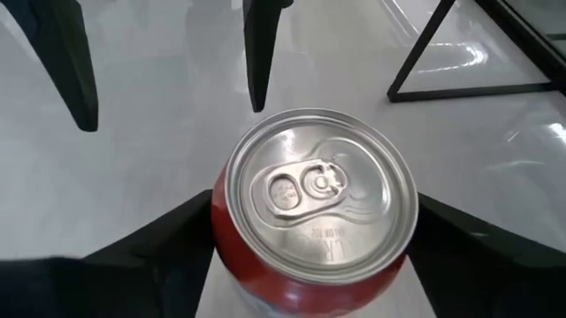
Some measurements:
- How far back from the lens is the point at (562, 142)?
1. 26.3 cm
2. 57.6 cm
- 1
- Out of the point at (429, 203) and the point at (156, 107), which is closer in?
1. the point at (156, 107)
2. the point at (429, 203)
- 2
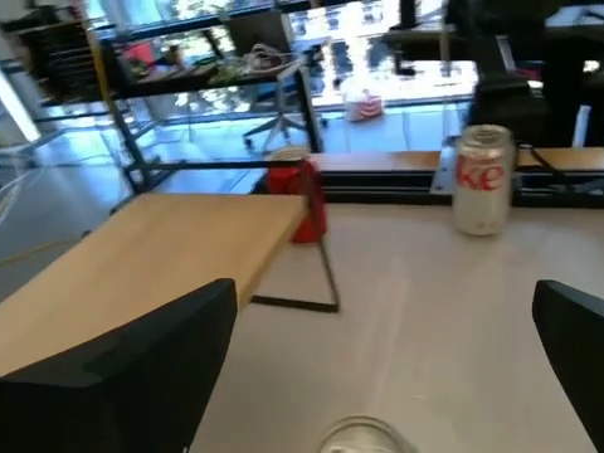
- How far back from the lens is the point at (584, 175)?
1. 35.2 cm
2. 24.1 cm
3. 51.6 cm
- 3
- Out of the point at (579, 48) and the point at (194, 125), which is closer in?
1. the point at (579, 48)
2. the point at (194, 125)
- 1
